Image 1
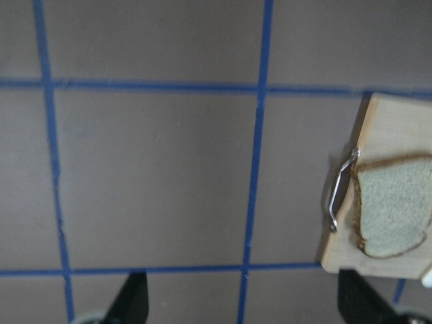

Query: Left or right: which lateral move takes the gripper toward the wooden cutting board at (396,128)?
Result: right
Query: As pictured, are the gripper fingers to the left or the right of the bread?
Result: left
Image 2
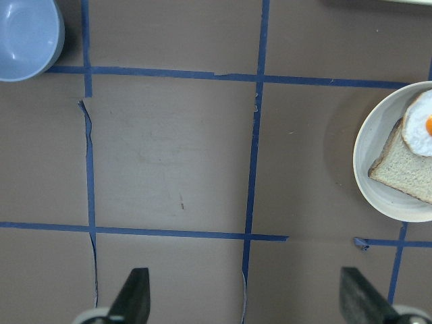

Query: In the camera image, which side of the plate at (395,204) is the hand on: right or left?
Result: left
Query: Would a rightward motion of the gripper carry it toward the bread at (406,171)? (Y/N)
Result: Y
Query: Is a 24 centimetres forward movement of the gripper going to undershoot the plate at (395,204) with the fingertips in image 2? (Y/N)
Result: Y
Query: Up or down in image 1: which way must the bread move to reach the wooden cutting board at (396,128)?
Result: up
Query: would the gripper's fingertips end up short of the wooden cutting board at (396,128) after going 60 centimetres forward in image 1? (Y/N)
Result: N
